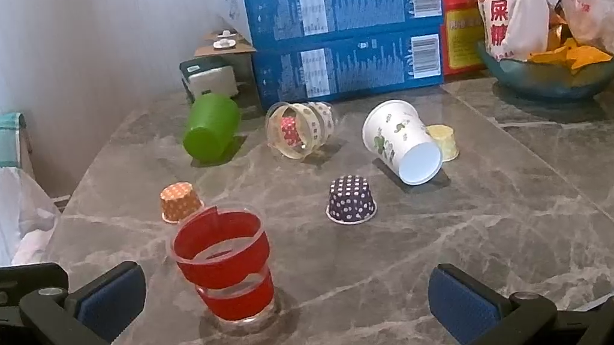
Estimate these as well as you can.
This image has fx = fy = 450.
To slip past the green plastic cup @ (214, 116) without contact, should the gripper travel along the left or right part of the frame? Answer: Right.
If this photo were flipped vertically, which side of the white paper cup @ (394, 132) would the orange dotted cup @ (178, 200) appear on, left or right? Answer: Left.
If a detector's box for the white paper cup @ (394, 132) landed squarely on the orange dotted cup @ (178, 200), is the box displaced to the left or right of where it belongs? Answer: Left.
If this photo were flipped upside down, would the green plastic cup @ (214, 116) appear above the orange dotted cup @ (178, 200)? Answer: No.
